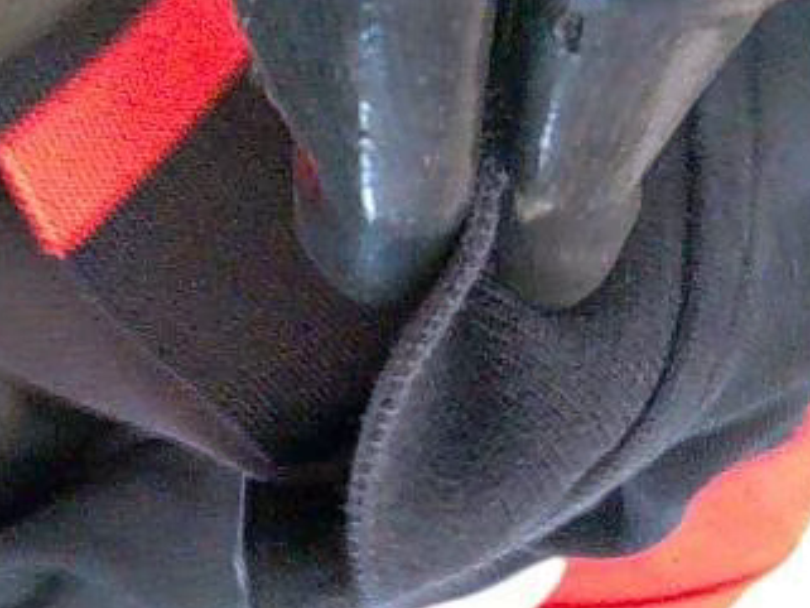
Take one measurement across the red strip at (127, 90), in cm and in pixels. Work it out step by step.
Actual size: about 1.2 cm
Edge pixels: (93, 56), (178, 142)
Size in the image = sqrt((178 - 93)^2 + (142 - 56)^2) = 121 px
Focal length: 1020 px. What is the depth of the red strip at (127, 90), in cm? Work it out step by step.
Distance = focal length * actual size / size in the image = 1020 * 1.2 / 121 = 10.1 cm
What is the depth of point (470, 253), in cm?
8.5
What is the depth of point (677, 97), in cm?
6.9
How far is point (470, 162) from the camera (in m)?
0.073
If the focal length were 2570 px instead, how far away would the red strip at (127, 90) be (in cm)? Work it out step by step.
Distance = focal length * actual size / size in the image = 2570 * 1.2 / 121 = 25.5 cm
